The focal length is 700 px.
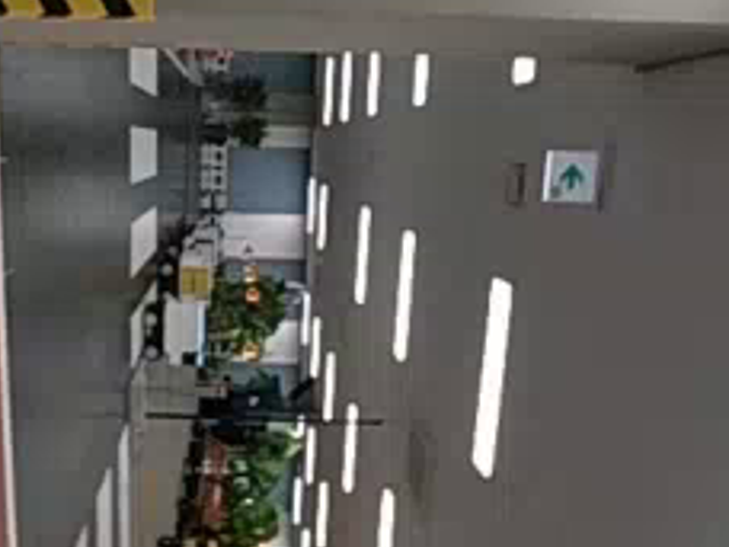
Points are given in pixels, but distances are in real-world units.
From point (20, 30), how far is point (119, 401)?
4539mm

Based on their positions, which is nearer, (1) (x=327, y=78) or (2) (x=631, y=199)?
(2) (x=631, y=199)

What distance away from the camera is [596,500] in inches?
131.30

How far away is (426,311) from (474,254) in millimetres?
1246

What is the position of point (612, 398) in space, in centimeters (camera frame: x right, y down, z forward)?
(106.7, 55.1, 325.2)

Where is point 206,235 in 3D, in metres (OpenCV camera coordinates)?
(-2.725, -0.661, 11.643)

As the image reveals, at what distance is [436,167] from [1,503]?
436.4cm

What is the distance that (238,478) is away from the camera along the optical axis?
9278 mm

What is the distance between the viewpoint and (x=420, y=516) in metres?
6.016

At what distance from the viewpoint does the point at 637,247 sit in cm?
309.8

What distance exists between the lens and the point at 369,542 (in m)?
7.470

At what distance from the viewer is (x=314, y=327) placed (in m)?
11.159

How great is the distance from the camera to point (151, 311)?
8.265m

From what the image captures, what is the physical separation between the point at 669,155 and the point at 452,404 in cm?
292.5

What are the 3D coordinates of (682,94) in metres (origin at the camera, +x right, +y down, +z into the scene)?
(1.172, -0.672, 2.841)

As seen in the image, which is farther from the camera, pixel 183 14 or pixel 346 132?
pixel 346 132

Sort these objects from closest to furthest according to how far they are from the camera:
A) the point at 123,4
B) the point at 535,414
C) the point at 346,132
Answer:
the point at 123,4 < the point at 535,414 < the point at 346,132

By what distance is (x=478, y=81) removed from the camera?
5.118 metres

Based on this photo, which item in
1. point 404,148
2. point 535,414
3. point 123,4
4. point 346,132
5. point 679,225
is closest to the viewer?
point 123,4

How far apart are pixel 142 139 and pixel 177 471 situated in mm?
4715

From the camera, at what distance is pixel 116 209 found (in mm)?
5757

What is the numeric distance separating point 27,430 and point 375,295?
5.129m

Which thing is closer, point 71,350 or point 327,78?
point 71,350
